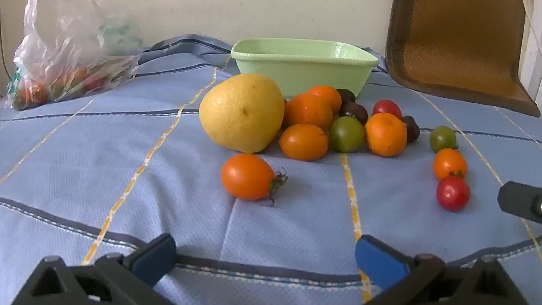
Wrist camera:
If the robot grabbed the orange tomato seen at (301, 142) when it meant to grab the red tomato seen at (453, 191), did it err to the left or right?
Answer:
Left
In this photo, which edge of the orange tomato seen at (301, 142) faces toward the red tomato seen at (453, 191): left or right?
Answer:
Right
